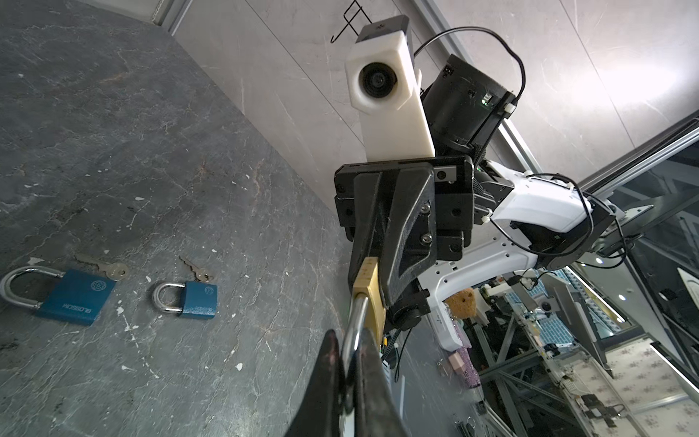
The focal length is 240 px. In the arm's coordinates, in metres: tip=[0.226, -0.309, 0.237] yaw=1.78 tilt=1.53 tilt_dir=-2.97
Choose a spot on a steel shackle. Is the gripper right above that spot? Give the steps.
Steel shackle: pixel (353, 329)
Going straight down, the gripper lands at: (347, 348)
Error right in the image ≈ -0.006 m, ignoring height (the point only appears right of the landing spot because of the viewpoint)
Error up in the image ≈ 0.000 m
Image right, in the arm's axes = (cos(yaw), sin(yaw)) = (cos(1.78), sin(1.78)) = (-0.208, 0.978)
Image up, in the arm's axes = (-sin(yaw), cos(yaw)) = (-0.978, -0.208)
Move = error right × image right + error up × image up = -0.006 × (-0.208, 0.978) + 0.000 × (-0.978, -0.208) = (0.001, -0.006) m
New position = tip + move = (0.226, -0.309) + (0.001, -0.006) = (0.227, -0.315) m
Length of the move = √(0.001² + (-0.006)²) = 0.006 m
Lined up (within 0.02 m)? 0.006 < 0.02, so yes
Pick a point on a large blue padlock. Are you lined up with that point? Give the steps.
Large blue padlock: pixel (72, 299)
Going straight down, the gripper lands at: (347, 348)
Error right in the image ≈ -0.116 m
Error up in the image ≈ 0.085 m
Image right, in the arm's axes = (cos(yaw), sin(yaw)) = (cos(1.78), sin(1.78)) = (-0.208, 0.978)
Image up, in the arm's axes = (-sin(yaw), cos(yaw)) = (-0.978, -0.208)
Move = error right × image right + error up × image up = -0.116 × (-0.208, 0.978) + 0.085 × (-0.978, -0.208) = (-0.059, -0.131) m
New position = tip + move = (0.226, -0.309) + (-0.059, -0.131) = (0.167, -0.440) m
Length of the move = √((-0.059)² + (-0.131)²) = 0.144 m
Lined up (within 0.02 m)? 0.144 ≥ 0.02, so no
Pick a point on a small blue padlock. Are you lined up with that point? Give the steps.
Small blue padlock: pixel (197, 300)
Going straight down, the gripper lands at: (347, 348)
Error right in the image ≈ -0.033 m
Error up in the image ≈ 0.134 m
Image right, in the arm's axes = (cos(yaw), sin(yaw)) = (cos(1.78), sin(1.78)) = (-0.208, 0.978)
Image up, in the arm's axes = (-sin(yaw), cos(yaw)) = (-0.978, -0.208)
Move = error right × image right + error up × image up = -0.033 × (-0.208, 0.978) + 0.134 × (-0.978, -0.208) = (-0.124, -0.060) m
New position = tip + move = (0.226, -0.309) + (-0.124, -0.060) = (0.102, -0.369) m
Length of the move = √((-0.124)² + (-0.060)²) = 0.138 m
Lined up (within 0.02 m)? 0.138 ≥ 0.02, so no
